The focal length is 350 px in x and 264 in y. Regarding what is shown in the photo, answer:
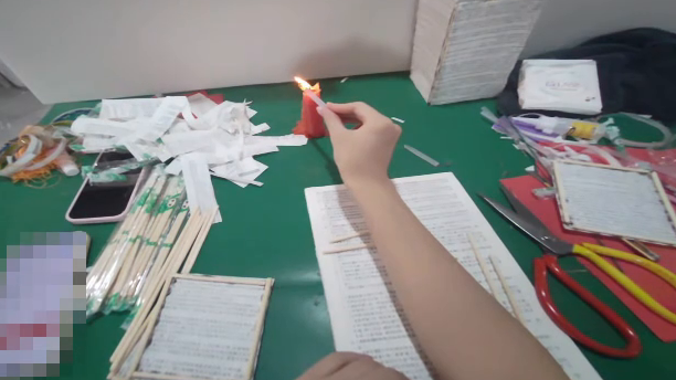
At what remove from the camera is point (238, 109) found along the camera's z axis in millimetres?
512

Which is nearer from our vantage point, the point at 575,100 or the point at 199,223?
the point at 199,223

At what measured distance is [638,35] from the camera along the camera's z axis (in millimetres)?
544

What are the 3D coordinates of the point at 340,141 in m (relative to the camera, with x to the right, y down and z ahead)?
(0.002, -0.066, 0.344)

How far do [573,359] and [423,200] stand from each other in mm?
204

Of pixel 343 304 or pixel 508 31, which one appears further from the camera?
pixel 508 31

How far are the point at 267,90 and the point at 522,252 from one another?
1.611 feet

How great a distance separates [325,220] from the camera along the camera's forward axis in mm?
410

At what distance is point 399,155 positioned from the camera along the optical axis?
0.483m

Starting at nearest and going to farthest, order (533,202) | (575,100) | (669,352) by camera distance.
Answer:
(669,352), (533,202), (575,100)

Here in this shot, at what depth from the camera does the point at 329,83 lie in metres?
0.614

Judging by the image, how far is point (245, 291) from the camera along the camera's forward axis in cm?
35.4

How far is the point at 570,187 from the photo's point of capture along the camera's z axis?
43.0cm

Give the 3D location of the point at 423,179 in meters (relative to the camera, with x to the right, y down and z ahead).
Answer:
(0.104, -0.020, 0.451)

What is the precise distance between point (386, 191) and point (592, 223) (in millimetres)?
231

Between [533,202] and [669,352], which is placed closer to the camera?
[669,352]

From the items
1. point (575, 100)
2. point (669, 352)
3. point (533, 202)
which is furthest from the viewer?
point (575, 100)

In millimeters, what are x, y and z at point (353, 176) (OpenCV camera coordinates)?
(13, -18, 336)

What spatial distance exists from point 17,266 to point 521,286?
1.545 ft

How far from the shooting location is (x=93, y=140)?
0.434 metres

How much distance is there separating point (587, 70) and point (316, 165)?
1.418ft

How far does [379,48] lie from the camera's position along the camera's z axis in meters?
0.556

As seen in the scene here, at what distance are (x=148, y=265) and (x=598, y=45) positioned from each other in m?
0.778
